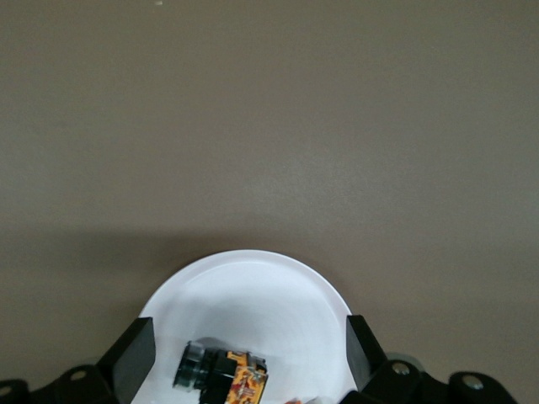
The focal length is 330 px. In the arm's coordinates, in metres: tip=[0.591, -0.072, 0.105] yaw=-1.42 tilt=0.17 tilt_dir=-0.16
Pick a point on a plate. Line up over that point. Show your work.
Plate: pixel (257, 302)
Spot straight below the gripper: (250, 281)
Offset right in the image: about 0.004 m
Offset up in the image: about -0.018 m
Image right, in the arm's axes = (cos(yaw), sin(yaw)) = (cos(-1.42), sin(-1.42)) = (0.150, -0.989)
Image up, in the arm's axes = (-sin(yaw), cos(yaw)) = (0.989, 0.150)
Move = offset right * image right + offset up * image up = 0.004 * (0.150, -0.989) + (-0.018) * (0.989, 0.150) = (-0.017, -0.007) m
New position = tip + move = (0.591, -0.072) + (-0.017, -0.007) = (0.574, -0.079) m
Distance to move = sqrt((-0.017)^2 + (-0.007)^2) = 0.018 m
Lined up already (within 0.02 m)? 0.018 < 0.02, so yes
